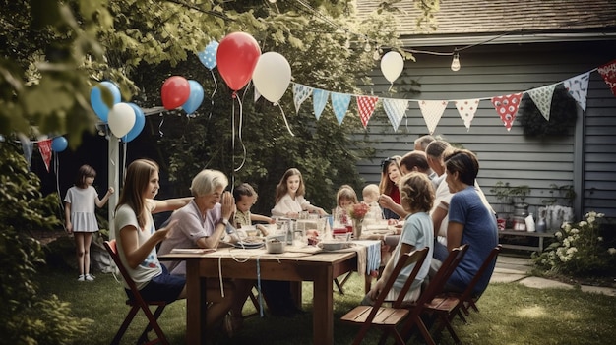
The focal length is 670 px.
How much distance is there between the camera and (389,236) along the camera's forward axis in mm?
5645

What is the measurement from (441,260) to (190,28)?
2776mm

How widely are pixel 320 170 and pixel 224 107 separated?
1792mm

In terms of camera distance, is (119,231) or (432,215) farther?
(432,215)

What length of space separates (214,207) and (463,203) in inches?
79.4

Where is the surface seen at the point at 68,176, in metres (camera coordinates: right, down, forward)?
(-5.16, 0.08, 14.49)

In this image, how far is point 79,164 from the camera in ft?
47.0

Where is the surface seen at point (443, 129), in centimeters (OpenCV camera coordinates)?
(233, -75, 1159)

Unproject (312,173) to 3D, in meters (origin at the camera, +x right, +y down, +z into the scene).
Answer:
(0.07, 0.02, 10.44)

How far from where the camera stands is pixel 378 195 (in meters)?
7.20

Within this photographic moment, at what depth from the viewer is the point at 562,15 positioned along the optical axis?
11.2 m

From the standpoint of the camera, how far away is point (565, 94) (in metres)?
10.7

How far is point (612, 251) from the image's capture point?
8672 millimetres

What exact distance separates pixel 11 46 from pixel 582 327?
5089 mm

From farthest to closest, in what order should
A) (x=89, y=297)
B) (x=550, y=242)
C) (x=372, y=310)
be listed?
(x=550, y=242) > (x=89, y=297) > (x=372, y=310)

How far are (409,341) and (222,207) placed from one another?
5.99 ft

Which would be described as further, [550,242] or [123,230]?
[550,242]

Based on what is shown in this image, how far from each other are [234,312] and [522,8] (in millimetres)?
8859

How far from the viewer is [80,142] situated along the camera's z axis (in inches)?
60.4

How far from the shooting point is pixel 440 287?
4789mm

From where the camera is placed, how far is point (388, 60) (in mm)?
8164

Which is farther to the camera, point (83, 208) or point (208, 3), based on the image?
point (83, 208)

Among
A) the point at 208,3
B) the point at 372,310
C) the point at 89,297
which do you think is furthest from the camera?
the point at 89,297
